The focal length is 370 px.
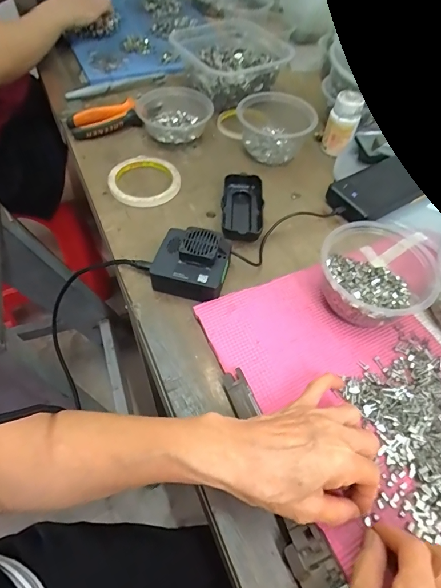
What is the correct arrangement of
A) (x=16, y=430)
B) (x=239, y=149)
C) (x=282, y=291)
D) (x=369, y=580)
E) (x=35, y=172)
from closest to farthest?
(x=369, y=580), (x=16, y=430), (x=282, y=291), (x=239, y=149), (x=35, y=172)

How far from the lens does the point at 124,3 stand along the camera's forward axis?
0.879 metres

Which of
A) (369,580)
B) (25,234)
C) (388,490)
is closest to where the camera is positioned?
(369,580)

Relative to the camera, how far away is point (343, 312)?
1.238ft

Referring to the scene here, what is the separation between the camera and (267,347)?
37.9 centimetres

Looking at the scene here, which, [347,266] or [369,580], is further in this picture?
[347,266]

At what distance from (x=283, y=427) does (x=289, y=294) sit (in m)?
0.176

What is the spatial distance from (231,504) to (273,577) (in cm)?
5.7

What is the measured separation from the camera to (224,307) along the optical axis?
400 millimetres

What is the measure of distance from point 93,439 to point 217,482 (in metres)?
0.097

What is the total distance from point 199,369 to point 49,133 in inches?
26.09

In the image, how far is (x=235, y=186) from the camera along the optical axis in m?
0.514

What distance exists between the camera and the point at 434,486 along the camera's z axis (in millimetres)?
306

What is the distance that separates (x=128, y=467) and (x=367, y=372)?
0.238 metres

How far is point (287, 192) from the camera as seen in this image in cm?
52.3

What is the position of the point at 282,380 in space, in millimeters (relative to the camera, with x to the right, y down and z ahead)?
(60, 84, 360)

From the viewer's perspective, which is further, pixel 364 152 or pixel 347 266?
pixel 364 152

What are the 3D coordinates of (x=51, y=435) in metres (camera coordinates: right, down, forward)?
(-0.126, 0.105, 0.278)

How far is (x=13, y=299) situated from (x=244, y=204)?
857 mm

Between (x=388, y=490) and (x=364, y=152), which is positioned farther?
(x=364, y=152)

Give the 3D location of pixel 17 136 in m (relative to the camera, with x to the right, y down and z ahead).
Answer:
(-0.395, -0.306, 0.725)

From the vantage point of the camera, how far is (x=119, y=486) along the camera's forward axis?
0.268 meters

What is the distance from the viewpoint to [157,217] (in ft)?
1.610
